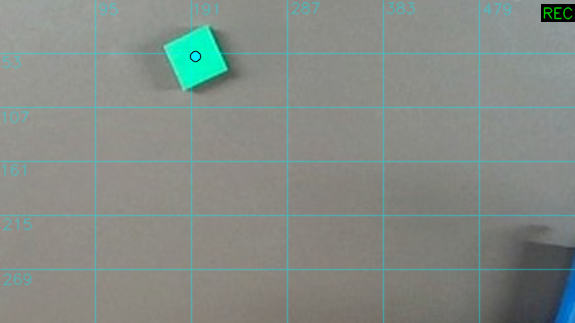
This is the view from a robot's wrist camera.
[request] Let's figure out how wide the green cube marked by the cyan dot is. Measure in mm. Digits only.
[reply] 40
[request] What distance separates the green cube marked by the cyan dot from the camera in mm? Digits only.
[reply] 579
